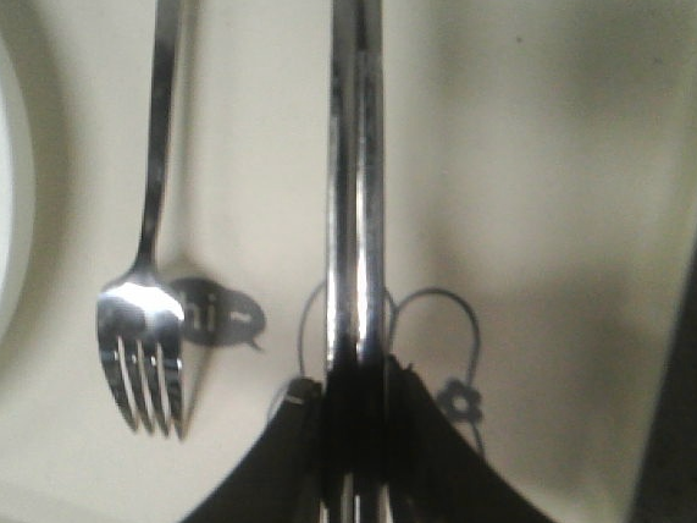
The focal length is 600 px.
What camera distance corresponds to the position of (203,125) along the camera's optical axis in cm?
16.5

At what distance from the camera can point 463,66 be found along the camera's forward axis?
15.2 cm

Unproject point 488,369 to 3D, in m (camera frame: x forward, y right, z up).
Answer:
(0.156, 0.036, -0.028)

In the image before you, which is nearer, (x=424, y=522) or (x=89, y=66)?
(x=424, y=522)

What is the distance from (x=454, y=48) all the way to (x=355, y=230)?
6.9 centimetres

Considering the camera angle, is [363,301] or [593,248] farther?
[593,248]

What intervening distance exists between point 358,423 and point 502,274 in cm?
6.6

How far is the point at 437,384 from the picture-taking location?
0.16 metres

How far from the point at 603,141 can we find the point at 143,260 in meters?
0.12

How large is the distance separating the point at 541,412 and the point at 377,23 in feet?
0.34

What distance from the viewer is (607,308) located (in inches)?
5.89

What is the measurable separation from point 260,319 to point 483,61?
3.53 inches

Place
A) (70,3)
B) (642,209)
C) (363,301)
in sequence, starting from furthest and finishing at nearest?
1. (70,3)
2. (642,209)
3. (363,301)

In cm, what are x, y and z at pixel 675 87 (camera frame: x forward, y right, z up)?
(14.3, 7.7, 4.1)

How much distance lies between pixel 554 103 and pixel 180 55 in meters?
0.10

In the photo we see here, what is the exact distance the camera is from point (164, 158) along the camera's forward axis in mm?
165

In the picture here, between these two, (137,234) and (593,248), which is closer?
(593,248)

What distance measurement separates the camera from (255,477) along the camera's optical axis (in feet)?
0.26

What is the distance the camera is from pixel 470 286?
0.511 feet

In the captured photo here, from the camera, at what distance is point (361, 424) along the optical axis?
4.17 inches

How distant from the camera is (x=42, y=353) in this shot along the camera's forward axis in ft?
0.59

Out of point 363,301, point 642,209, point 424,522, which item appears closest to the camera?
point 424,522

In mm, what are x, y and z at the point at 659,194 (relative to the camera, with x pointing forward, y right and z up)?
(145, 74, 16)
